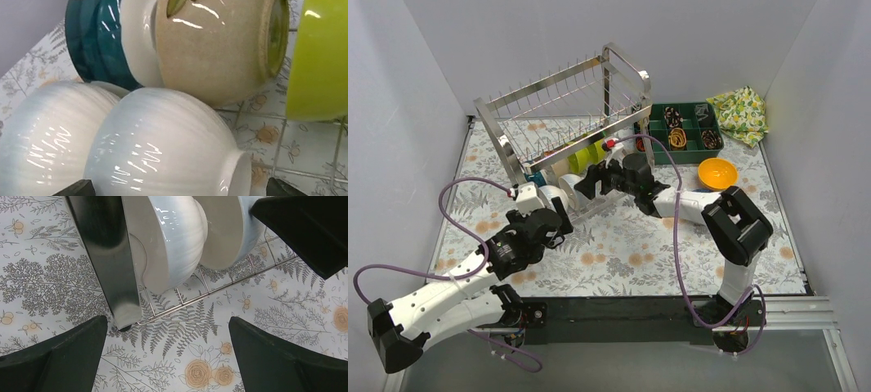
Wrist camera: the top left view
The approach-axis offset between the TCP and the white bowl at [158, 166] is 0.009 metres.
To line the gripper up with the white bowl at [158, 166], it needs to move 0.010 metres to the left.
